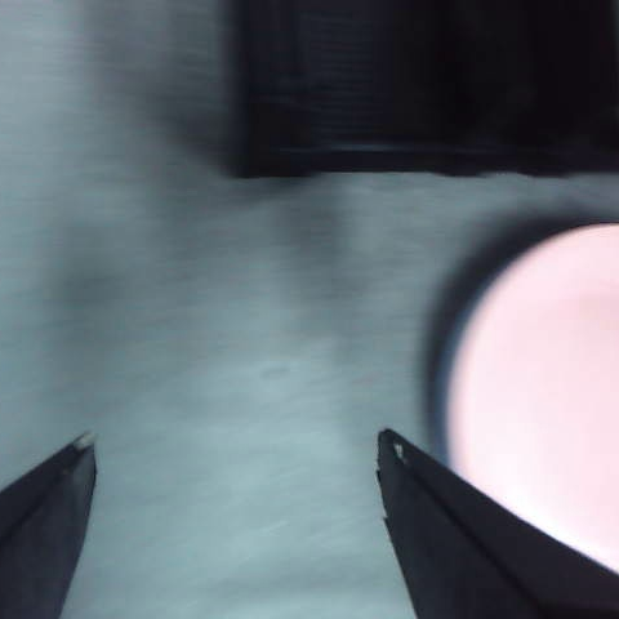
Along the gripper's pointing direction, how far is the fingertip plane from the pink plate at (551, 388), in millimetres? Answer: 161 mm
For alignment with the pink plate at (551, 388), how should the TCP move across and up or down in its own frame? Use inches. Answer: Right by 6.2 in, down by 2.8 in
